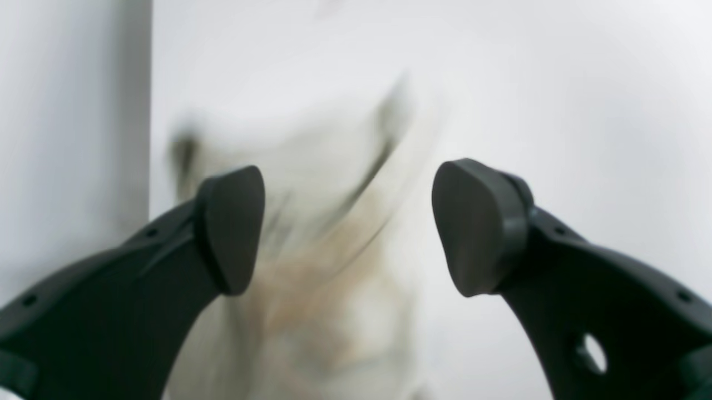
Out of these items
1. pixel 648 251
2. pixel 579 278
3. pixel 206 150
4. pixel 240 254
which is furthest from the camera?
pixel 206 150

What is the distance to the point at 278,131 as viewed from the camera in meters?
0.231

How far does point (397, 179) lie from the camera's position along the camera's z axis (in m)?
0.214

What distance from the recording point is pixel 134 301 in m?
0.061

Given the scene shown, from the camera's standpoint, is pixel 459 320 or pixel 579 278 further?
pixel 459 320

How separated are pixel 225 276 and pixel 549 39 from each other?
0.752ft

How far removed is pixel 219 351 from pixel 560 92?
28.8 cm

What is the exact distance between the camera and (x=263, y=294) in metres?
0.214

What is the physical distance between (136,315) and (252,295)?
16.4 cm

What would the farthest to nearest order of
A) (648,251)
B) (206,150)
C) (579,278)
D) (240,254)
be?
(206,150) > (648,251) > (240,254) > (579,278)

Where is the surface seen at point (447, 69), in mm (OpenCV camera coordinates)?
(59, -92, 207)

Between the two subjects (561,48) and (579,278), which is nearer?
(579,278)

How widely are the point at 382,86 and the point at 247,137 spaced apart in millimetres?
112

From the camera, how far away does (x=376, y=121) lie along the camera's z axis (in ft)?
0.707

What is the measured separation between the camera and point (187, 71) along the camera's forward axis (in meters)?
0.258

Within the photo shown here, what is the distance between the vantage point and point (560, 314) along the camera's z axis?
0.220 feet

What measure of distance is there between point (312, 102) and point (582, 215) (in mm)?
191

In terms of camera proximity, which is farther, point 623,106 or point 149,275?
point 623,106

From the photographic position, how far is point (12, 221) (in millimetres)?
284

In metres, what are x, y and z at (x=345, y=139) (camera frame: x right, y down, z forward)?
(-0.012, -0.046, 0.220)

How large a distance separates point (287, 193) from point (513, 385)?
186mm

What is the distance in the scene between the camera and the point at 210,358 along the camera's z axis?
0.709 feet

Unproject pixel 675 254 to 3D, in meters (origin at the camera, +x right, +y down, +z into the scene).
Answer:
(0.165, 0.027, 0.156)
